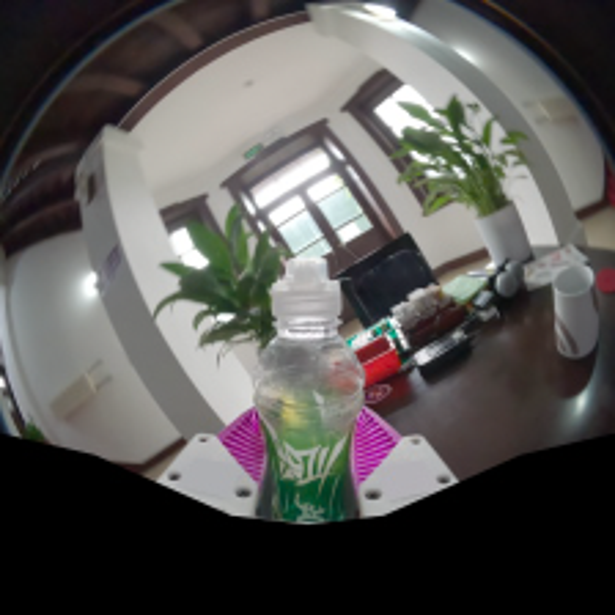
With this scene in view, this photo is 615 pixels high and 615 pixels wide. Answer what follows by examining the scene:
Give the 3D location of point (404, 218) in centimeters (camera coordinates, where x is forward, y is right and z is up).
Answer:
(308.1, 137.3, 125.9)

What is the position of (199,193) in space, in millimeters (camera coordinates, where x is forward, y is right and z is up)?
(3394, -1843, 1887)

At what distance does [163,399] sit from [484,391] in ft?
5.000

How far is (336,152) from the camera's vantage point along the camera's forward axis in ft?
10.432

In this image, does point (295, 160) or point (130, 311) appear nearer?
point (130, 311)

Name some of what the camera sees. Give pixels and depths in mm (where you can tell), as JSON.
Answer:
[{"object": "clear plastic bottle", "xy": [306, 407]}, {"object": "dark table", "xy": [481, 336], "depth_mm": 354}, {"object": "leafy green plant", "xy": [234, 289]}, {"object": "white cup", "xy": [572, 308]}, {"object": "window", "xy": [308, 199]}]

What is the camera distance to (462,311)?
0.436 m

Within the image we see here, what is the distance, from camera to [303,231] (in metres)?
3.734

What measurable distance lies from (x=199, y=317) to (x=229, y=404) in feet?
2.670

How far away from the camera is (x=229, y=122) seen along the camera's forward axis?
235.2 centimetres

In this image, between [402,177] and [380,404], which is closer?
[380,404]

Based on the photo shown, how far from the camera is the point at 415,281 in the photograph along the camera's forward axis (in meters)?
0.929

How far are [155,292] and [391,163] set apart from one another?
336.7 cm

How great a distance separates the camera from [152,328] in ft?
3.500

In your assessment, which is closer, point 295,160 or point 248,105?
point 248,105

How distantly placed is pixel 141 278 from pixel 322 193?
3175mm

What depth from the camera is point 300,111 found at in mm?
2861

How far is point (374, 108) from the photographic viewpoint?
262.5 centimetres
